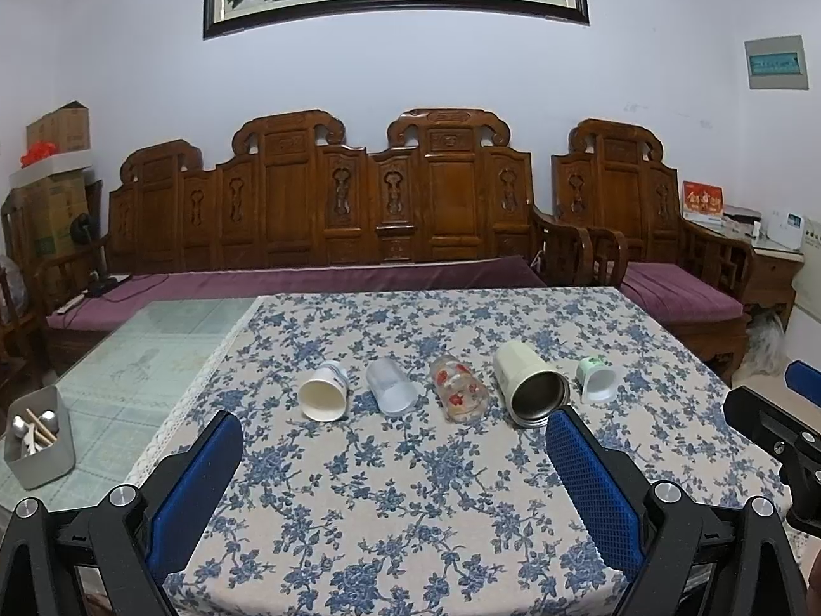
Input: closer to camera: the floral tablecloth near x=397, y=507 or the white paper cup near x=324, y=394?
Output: That's the floral tablecloth.
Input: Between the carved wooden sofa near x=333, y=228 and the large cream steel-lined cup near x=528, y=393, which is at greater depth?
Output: The carved wooden sofa is the more distant one.
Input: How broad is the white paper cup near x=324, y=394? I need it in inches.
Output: Looks like 2.9 inches.
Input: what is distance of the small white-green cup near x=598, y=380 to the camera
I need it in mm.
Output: I'd estimate 540 millimeters.
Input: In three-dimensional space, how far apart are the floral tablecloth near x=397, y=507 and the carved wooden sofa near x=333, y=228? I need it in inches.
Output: Straight line: 54.0 inches.
